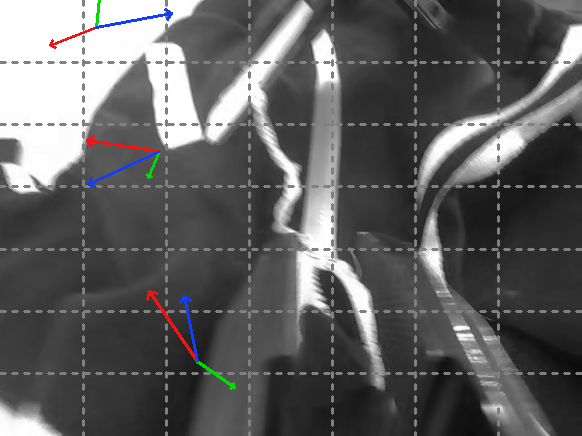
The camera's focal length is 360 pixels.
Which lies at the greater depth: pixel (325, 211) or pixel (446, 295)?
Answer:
Pixel (325, 211) is the farther one.
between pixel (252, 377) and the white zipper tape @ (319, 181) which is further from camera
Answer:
The white zipper tape @ (319, 181) is deeper.
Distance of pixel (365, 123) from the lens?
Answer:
15.1 cm.
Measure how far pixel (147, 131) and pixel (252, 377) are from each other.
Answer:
12.4 cm or so.
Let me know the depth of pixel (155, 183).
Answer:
Around 13.4 cm.
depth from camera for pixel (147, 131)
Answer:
About 14.8 cm.
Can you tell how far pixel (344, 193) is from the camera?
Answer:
The camera is 13.7 cm from pixel (344, 193).
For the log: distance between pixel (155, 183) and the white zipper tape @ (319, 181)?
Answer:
~6.1 cm
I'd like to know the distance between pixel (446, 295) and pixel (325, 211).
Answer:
It comes to 6.8 cm.
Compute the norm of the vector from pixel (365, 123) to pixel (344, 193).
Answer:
Around 3.6 cm.
